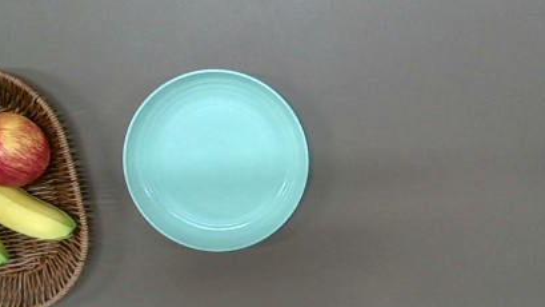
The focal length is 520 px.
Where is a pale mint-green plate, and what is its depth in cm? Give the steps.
Pixel: (216, 160)
Opposite edges: (124, 160), (308, 160)
Apparent size = 308 - 124 = 184 px
Real size ~ 19.6 cm
Distance = focal length * real size / apparent size = 520 * 19.6 / 184 = 55.4 cm
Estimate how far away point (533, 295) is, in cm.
60.8
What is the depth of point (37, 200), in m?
0.548
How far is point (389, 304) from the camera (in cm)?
60.9
